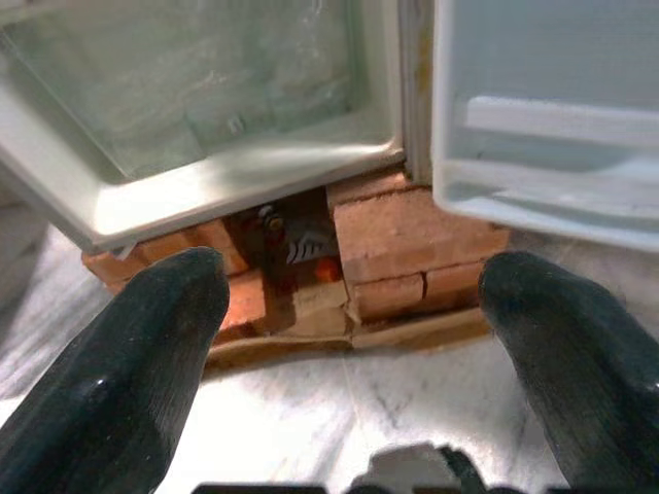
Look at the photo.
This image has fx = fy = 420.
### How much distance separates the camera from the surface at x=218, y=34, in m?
It's roughly 0.462 metres from the lens.

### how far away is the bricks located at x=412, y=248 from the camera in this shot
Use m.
The bricks located at x=412, y=248 sits about 0.519 metres away.

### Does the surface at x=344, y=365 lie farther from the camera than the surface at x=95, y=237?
yes

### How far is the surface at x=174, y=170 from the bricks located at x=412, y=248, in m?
About 0.342 metres.

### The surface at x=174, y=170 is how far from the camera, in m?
Estimated at 0.581 metres.

